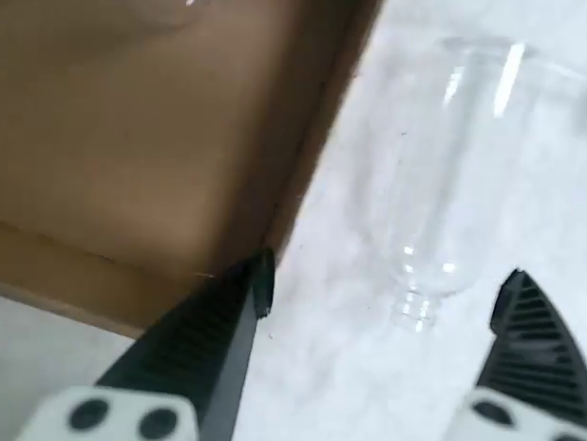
Question: Tell me the distance from the camera to the point at (330, 327).
[A] 115mm
[B] 198mm
[C] 342mm
[D] 67mm
Answer: [B] 198mm

Question: Any idea how far the point at (150, 85) is from the point at (277, 177)?
[A] 66mm
[B] 124mm
[C] 35mm
Answer: [A] 66mm

Question: Give the 3D distance separating the point at (132, 94) and the point at (330, 327).
[A] 227mm
[B] 135mm
Answer: [B] 135mm

Question: quick q: the point at (57, 228) under 300mm from the cam?
[A] Yes
[B] No
Answer: [A] Yes

Question: Would you say the point at (132, 94) sits under 500mm away from the camera?
[A] No
[B] Yes
Answer: [B] Yes

Question: Camera-to-point at (150, 85) range?
[A] 321mm
[B] 184mm
Answer: [B] 184mm

